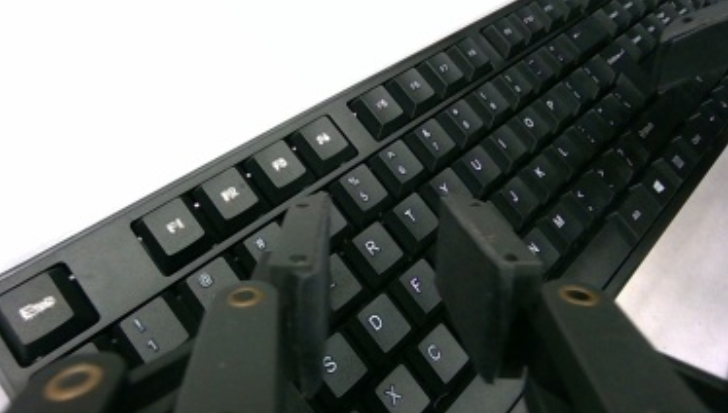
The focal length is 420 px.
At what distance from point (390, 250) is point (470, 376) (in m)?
0.047

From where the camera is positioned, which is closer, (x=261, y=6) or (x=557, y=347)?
(x=557, y=347)

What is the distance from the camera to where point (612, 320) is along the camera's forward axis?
66 millimetres

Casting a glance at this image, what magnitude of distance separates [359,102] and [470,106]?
1.89 inches

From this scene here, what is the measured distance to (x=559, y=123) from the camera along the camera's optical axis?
0.187 m

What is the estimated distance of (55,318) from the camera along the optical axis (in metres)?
0.103

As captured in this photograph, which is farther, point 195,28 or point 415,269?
point 195,28

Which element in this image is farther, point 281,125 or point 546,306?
point 281,125

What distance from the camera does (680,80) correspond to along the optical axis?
0.157 meters

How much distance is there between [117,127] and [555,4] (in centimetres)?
21.5

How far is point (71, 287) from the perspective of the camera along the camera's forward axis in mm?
109

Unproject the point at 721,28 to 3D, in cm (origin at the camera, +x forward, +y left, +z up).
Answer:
(14.2, -11.8, 5.9)

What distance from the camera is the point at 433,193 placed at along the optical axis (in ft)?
0.502

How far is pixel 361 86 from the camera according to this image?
0.163m

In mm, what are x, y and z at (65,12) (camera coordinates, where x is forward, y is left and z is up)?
(159, 117, 76)

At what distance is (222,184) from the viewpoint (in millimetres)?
128

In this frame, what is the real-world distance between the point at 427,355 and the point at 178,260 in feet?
0.259

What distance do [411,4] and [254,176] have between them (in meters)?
0.142

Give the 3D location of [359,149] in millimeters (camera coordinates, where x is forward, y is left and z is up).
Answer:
(153, 2, 21)

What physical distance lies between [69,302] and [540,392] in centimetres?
11.0

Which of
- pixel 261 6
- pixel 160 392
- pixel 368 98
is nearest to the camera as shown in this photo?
pixel 160 392

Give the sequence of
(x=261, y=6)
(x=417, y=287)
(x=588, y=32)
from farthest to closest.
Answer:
(x=588, y=32) > (x=261, y=6) > (x=417, y=287)

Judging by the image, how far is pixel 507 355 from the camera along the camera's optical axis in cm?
8.0
